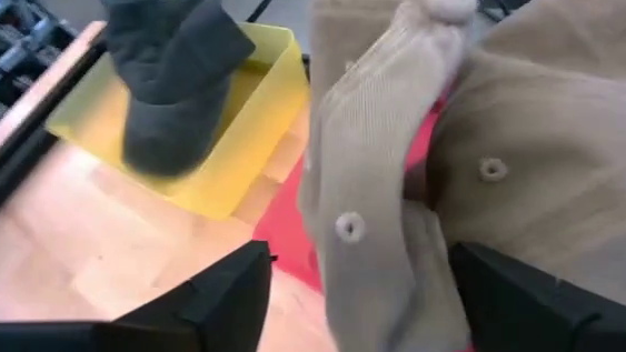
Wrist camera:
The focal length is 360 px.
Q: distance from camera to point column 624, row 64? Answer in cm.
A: The camera is 12.9 centimeters from point column 624, row 64.
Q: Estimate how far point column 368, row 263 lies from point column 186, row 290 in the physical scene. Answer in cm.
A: Around 4.1 centimeters, point to point.
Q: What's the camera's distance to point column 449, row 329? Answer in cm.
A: Roughly 9.0 centimeters.
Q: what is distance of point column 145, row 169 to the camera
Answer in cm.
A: 38.7 centimeters from the camera.
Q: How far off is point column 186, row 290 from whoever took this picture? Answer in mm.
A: Point column 186, row 290 sits about 71 millimeters away.
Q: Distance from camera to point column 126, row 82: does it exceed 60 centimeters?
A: No.
